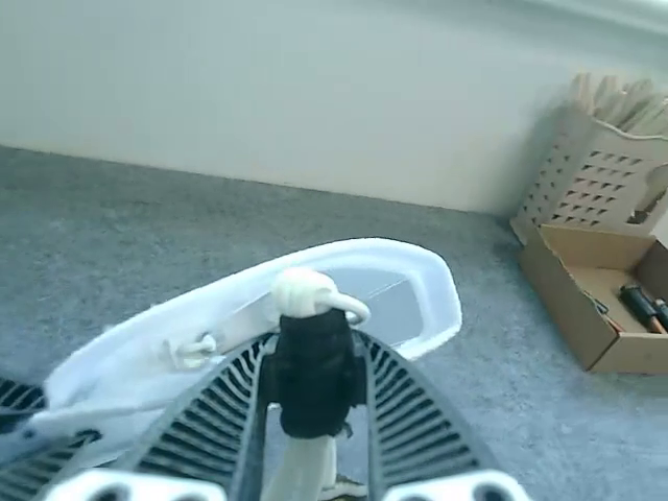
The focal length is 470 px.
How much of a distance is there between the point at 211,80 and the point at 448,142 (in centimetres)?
26.4

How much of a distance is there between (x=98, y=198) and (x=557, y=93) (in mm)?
489

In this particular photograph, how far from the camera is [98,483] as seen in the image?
2.72 inches

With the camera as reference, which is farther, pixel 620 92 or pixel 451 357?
pixel 620 92

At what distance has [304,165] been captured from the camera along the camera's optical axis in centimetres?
54.0

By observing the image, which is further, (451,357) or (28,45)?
(28,45)

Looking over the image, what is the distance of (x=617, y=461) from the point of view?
1.133 ft

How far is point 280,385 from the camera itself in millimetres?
111

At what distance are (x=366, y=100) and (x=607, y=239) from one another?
31.1cm

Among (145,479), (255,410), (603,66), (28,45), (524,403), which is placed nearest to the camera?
(145,479)

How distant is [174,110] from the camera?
0.48 m

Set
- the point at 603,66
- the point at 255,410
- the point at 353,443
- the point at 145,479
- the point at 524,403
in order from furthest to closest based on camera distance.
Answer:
the point at 603,66, the point at 524,403, the point at 353,443, the point at 255,410, the point at 145,479

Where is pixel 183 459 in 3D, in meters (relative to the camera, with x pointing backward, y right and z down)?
(-0.080, -0.028, 0.036)

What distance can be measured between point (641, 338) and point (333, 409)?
37.3 centimetres

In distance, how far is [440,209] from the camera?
57.8 centimetres

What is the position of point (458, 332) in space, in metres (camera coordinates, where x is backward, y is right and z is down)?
(-0.415, 0.100, 0.072)

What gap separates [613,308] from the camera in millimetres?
497

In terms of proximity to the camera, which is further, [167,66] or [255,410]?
[167,66]

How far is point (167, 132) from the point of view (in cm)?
49.8

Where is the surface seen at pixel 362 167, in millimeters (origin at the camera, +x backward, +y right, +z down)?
(-549, 21, -98)

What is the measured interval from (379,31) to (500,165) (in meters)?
0.22

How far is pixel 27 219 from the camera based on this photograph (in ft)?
1.36

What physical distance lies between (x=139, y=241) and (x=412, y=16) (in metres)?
0.33
